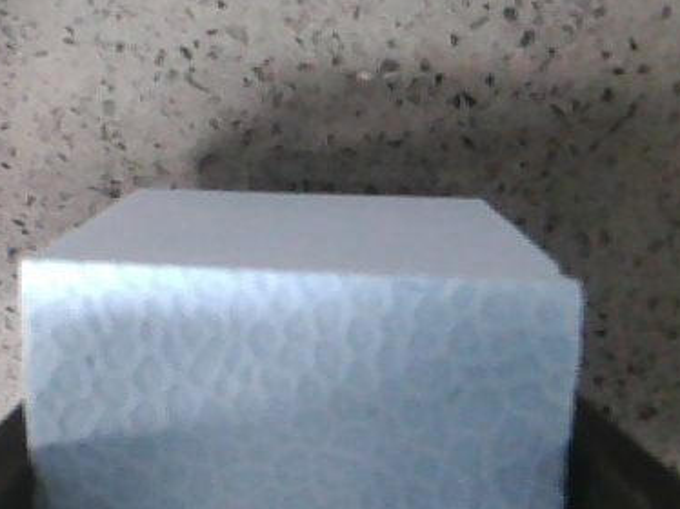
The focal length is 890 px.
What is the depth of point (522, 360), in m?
0.093
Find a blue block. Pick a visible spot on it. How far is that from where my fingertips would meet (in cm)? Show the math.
Where the fingertips would meet: pixel (315, 442), depth ≈ 11.7 cm
Blue block: pixel (300, 400), depth ≈ 9.6 cm
Forward = object depth − fingertip depth = 9.6 − 11.7 = -2.1 cm
Right of the fingertips ≈ -0.2 cm
Down from the fingertips ≈ -1.0 cm
Total distance = √(forward² + right² + down²) = √((-2.1)² + (-0.2)² + (-1.0)²) = 2.3 cm
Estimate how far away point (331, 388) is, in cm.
9.5
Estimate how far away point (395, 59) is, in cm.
16.0
